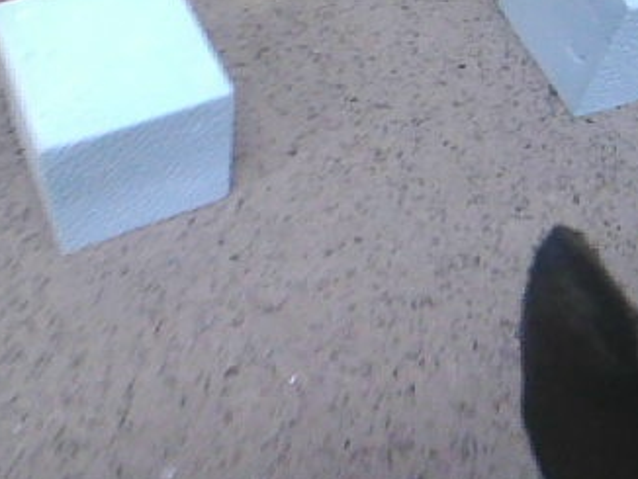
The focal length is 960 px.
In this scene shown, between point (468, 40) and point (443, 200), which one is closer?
point (443, 200)

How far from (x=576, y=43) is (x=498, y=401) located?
0.419 feet

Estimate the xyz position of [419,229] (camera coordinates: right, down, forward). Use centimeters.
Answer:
(3.4, -0.4, 32.7)

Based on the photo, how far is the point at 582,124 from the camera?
1.168ft

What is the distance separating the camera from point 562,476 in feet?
0.339

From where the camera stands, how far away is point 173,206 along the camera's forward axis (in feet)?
1.029

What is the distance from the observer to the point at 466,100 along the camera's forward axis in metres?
0.357

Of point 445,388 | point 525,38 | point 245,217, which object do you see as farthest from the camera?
point 525,38

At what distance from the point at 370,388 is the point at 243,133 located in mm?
101

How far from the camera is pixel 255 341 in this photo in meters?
0.301

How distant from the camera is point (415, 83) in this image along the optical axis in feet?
1.178

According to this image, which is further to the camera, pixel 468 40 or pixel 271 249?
pixel 468 40

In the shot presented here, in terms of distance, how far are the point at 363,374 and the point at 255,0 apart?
0.518 ft

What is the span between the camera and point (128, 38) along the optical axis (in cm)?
28.1

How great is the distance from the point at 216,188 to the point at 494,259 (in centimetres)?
9.4

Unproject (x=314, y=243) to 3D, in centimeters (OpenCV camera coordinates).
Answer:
(-0.2, 0.1, 32.0)

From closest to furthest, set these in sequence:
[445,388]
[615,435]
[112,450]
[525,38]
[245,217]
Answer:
[615,435]
[112,450]
[445,388]
[245,217]
[525,38]

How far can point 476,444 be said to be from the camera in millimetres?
293

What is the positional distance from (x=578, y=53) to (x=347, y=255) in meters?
0.110

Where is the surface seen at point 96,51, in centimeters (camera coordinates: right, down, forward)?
(-6.6, -5.6, 27.7)

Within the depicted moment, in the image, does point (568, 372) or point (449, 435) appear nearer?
point (568, 372)

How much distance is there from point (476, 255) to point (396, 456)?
0.074 meters

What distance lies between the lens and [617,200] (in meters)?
0.341
